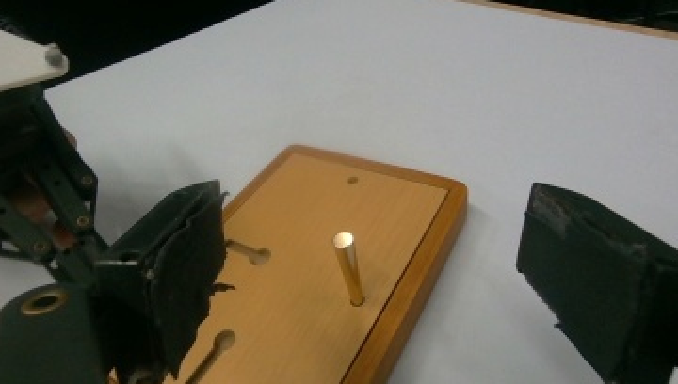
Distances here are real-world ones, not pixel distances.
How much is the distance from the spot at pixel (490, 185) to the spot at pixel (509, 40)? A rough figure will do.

21 cm.

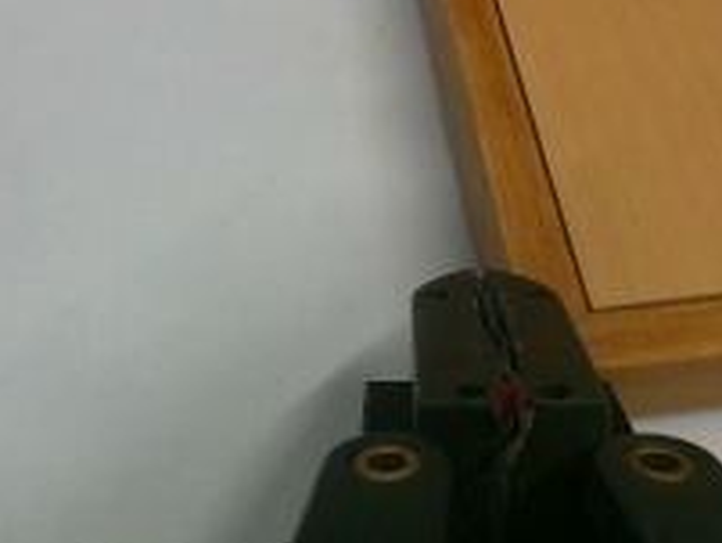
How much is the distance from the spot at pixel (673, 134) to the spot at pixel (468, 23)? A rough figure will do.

4 cm.

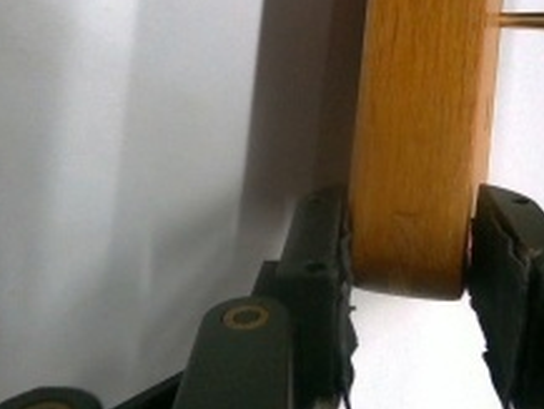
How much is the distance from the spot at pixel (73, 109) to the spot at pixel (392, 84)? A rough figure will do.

5 cm.

